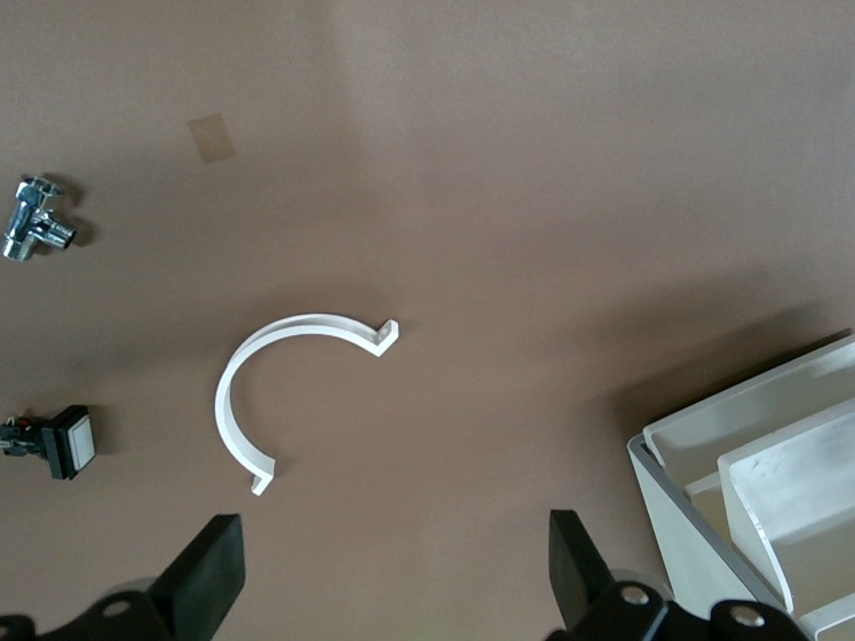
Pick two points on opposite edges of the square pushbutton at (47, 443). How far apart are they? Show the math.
Physical span ≈ 4.9 cm
Edges: (42, 416), (54, 478)
Apparent span = √((54 - 42)² + (478 - 416)²) = 63 px
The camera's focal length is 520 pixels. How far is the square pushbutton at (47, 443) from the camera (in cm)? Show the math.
Distance from the camera = focal length × physical span / apparent span = 520 × 4.9 / 63 = 40.4 cm
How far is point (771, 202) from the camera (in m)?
0.446
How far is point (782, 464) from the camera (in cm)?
39.0
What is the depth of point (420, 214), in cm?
39.8
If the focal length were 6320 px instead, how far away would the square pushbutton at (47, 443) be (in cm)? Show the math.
Distance from the camera = focal length × physical span / apparent span = 6320 × 4.9 / 63 = 491.6 cm
